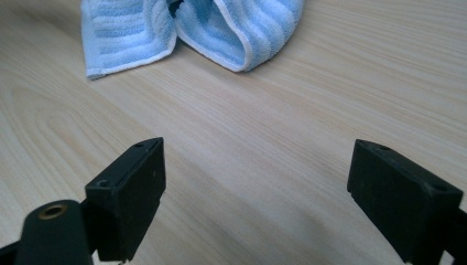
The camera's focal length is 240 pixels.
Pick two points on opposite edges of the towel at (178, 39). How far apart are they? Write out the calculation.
Actual span ≈ 17.1 cm
Edges: (83, 39), (286, 39)
Span in the image = 286 − 83 = 203 px
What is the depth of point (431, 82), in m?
0.17
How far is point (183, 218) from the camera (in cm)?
12.4
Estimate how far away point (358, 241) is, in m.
0.11
